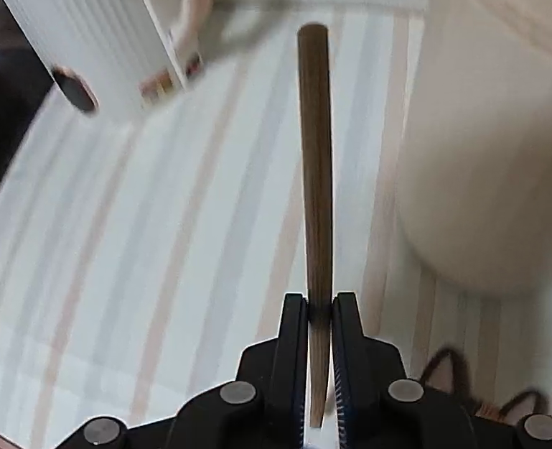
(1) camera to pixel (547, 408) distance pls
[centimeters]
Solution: 23.1 centimeters
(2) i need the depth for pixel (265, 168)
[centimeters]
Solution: 34.4 centimeters
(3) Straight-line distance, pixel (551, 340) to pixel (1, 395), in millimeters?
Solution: 419 millimeters
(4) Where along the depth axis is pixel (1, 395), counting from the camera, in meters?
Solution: 0.290 meters
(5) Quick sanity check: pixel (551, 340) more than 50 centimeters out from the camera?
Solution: No
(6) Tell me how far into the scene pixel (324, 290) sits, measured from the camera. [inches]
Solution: 5.0 inches
